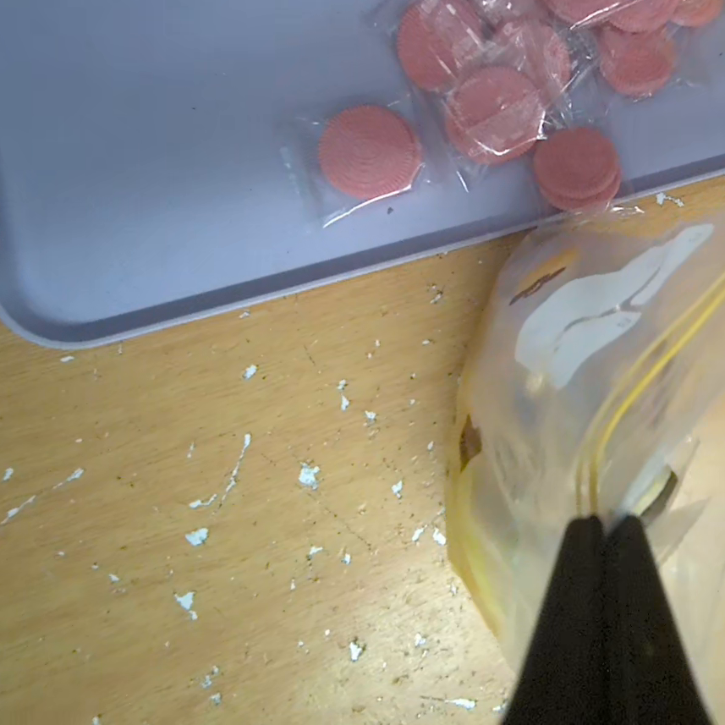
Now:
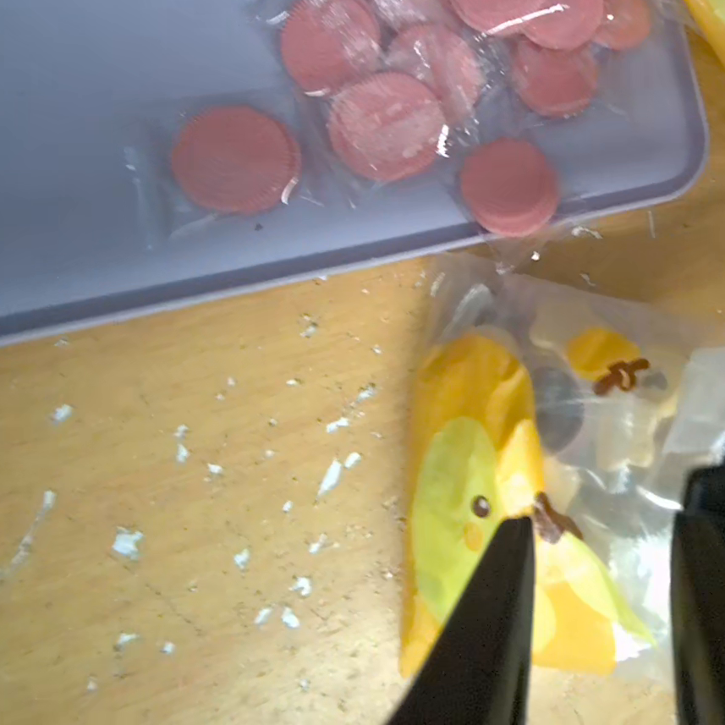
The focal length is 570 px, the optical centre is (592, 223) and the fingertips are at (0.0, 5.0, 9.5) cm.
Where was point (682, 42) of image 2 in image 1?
out of view
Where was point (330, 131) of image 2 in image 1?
[445, 123]
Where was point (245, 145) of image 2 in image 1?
[376, 140]
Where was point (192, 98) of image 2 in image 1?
[330, 100]
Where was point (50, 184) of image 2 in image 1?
[226, 182]
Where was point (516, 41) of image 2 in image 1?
[602, 27]
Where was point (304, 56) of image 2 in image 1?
[419, 57]
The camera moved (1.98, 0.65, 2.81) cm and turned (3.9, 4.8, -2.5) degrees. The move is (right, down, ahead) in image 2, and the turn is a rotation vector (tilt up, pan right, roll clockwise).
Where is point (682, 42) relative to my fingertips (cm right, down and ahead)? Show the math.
In image 1: out of view, so can't triangulate
Depth by eye ≈ 30.7 cm
Right of the camera ≈ 4.9 cm
Down from the camera ≈ -9.1 cm
Offset = (right, down, depth) - fingertips = (4.9, -9.1, 30.7) - (0.0, 5.0, 9.5) = (4.9, -14.1, 21.2) cm
Between the fingers? no
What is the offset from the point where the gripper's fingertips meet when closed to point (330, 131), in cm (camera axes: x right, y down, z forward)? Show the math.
In image 1: (445, 123)
Lens distortion: small
With the camera's turn undone = (445, 123) rotated by (-3.9, -4.8, 2.5) degrees = (398, 153)
Shift in x = 398 - 330 = 68 px
Pixels from centre = 398 - 592 = -194 px
Depth = (focal length × move right - pixels from centre × move ahead) / shift = (570 × 1.98 - (-194) × 2.81) / 68 = (1128.6 - (-545.14)) / 68 = 1673.74 / 68 = 24.6 cm
Right of the camera ≈ -11.4 cm
Down from the camera ≈ -3.8 cm
Offset = (right, down, depth) - fingertips = (-11.4, -3.8, 24.6) - (0.0, 5.0, 9.5) = (-11.4, -8.8, 15.1) cm
Between the fingers? no
